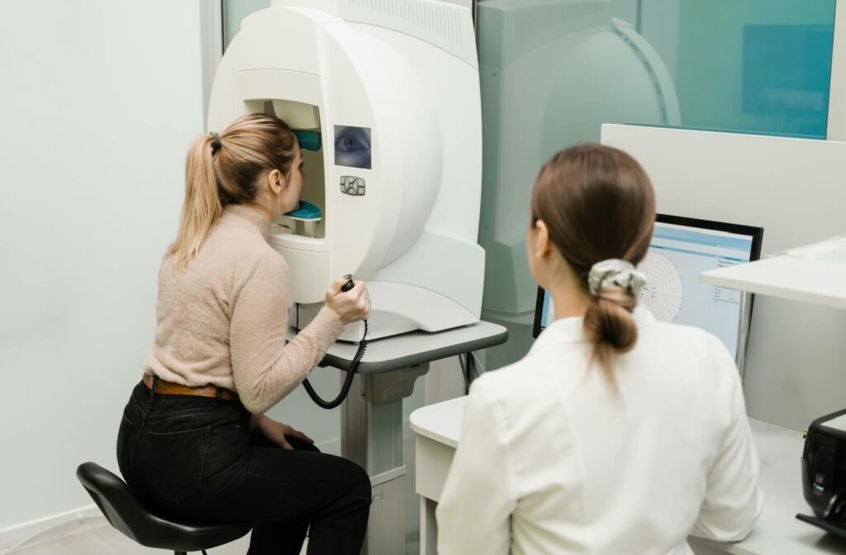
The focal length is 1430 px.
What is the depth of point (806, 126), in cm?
298.7
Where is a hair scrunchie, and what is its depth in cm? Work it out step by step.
Position in the image: (615, 277)
Endpoints: (588, 276), (645, 279)
Apparent size = sqrt((645 - 588)^2 + (279 - 276)^2) = 57 px
Real size ≈ 8.8 cm
Distance from the camera = focal length * real size / apparent size = 1430 * 8.8 / 57 = 220.8 cm
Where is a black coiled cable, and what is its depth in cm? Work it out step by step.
Position in the image: (345, 381)
Endpoints: (318, 405), (366, 320)
Apparent size = sqrt((366 - 318)^2 + (405 - 320)^2) = 98 px
Real size ≈ 21.4 cm
Distance from the camera = focal length * real size / apparent size = 1430 * 21.4 / 98 = 312.3 cm
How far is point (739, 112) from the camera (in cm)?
310.5
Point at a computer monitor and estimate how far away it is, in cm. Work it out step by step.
Position in the image: (682, 278)
Endpoints: (537, 301), (759, 256)
Apparent size = sqrt((759 - 537)^2 + (301 - 256)^2) = 227 px
Real size ≈ 46.4 cm
Distance from the camera = focal length * real size / apparent size = 1430 * 46.4 / 227 = 292.3 cm
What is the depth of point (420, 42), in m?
3.261
